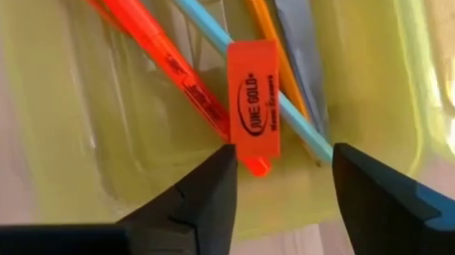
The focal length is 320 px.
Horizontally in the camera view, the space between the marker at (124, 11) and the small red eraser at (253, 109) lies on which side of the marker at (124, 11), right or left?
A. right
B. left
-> A. right
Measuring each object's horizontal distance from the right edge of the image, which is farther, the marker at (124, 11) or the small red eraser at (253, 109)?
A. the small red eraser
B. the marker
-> B. the marker
